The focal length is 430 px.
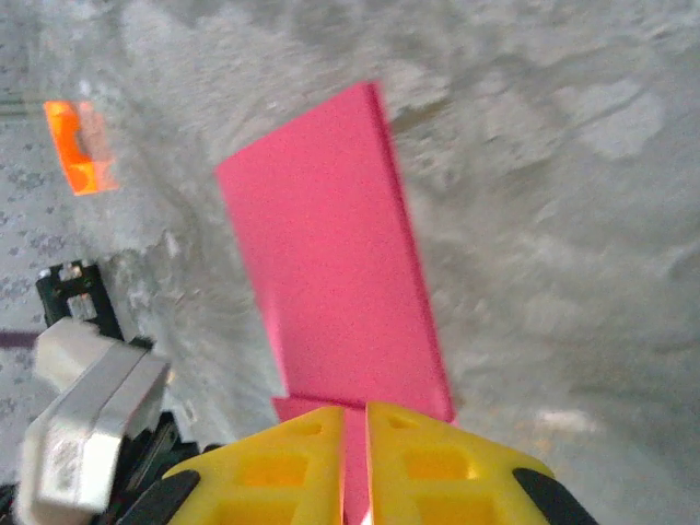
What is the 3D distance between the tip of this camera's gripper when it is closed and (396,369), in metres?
0.038

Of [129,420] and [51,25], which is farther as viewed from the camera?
[51,25]

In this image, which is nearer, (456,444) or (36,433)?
(456,444)

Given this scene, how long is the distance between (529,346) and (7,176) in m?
0.859

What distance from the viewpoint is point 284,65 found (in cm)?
13.2

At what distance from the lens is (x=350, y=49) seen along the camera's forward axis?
0.109m

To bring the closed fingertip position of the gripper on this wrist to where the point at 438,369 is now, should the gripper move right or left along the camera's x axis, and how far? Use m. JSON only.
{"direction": "right", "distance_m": 0.022}

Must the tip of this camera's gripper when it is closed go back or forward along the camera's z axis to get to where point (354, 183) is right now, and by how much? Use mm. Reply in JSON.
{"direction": "forward", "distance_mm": 28}

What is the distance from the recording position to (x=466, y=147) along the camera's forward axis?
91 mm

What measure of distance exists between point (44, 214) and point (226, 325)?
2.150 feet

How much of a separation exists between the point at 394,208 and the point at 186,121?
0.137m

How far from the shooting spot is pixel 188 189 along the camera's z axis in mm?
223

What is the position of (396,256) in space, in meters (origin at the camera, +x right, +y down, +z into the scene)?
(0.012, -0.002, 0.116)

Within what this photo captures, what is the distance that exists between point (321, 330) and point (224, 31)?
0.115m

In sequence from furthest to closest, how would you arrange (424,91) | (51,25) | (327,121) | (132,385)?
1. (51,25)
2. (132,385)
3. (327,121)
4. (424,91)

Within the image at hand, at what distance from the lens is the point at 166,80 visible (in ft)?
0.678

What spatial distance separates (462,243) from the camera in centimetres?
9.9

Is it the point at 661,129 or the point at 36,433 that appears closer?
the point at 661,129

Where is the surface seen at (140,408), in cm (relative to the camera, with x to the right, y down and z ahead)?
(-7.3, 5.0, 14.7)

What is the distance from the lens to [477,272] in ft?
0.320

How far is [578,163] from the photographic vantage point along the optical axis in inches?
2.95

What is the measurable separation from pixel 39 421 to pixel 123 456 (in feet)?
0.099

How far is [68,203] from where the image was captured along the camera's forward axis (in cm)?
59.7

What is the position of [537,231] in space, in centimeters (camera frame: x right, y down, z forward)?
(3.7, -0.6, 8.4)

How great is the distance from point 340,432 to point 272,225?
0.102m

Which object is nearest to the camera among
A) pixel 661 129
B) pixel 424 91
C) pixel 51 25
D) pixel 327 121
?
pixel 661 129

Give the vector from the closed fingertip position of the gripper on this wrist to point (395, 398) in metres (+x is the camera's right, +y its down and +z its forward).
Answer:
(0.013, 0.007, 0.041)
